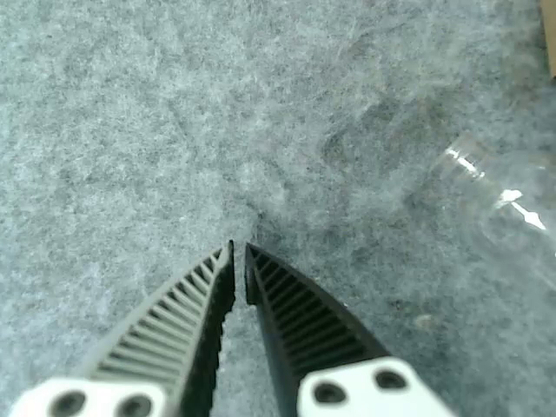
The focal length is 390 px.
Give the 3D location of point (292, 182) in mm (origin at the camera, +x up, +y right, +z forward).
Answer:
(12, 6, 149)

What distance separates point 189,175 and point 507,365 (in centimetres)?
13.2

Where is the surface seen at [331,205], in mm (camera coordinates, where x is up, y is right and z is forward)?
(3, 20, 147)

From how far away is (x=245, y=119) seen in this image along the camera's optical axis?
154 millimetres

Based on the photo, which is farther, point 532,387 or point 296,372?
point 532,387

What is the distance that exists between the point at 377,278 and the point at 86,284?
10.6cm

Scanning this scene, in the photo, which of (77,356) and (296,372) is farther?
(77,356)

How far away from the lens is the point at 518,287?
139mm

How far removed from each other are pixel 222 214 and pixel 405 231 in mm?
68

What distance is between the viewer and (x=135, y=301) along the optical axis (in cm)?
14.2

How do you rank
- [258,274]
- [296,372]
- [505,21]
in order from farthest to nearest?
[505,21] → [258,274] → [296,372]

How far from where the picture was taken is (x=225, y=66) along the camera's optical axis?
0.521ft

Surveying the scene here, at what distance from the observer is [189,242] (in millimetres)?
146

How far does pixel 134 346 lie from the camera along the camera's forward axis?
88 millimetres

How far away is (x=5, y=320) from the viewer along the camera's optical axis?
0.469 ft

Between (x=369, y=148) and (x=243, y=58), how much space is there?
0.06 metres

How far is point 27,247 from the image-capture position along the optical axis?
0.15 metres

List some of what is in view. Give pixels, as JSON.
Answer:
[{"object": "clear bottle", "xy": [499, 204]}]
